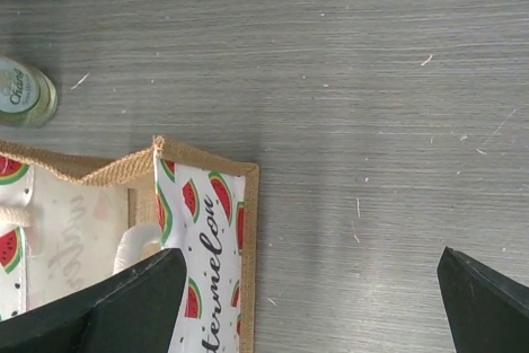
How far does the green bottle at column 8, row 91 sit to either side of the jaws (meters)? 0.275 left
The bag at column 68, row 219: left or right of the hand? left
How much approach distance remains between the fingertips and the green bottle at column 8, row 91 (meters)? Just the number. 0.250
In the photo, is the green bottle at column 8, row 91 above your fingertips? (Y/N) Y
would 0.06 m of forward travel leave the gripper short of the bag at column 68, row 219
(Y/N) Y
